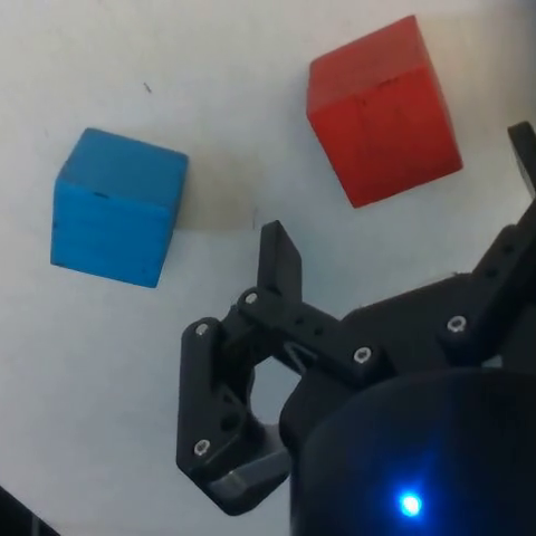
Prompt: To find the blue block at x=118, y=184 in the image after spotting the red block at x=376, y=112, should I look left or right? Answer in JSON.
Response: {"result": "left"}

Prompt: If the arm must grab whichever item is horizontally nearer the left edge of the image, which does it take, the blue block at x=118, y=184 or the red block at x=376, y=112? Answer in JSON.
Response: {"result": "the blue block"}

